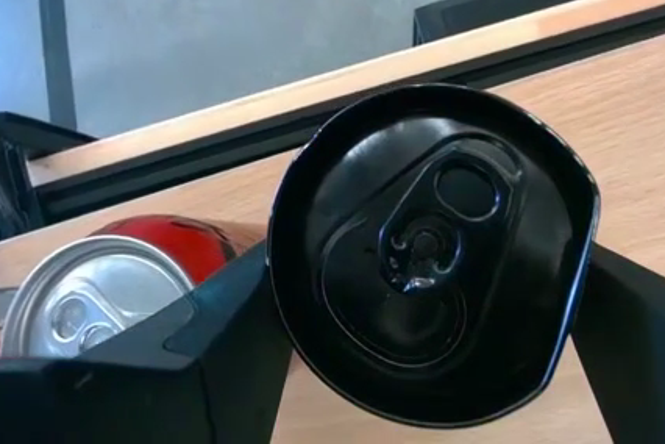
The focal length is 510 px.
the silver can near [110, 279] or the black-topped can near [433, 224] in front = the black-topped can
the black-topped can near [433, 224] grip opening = 5.5cm
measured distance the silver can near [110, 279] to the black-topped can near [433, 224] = 8.5cm
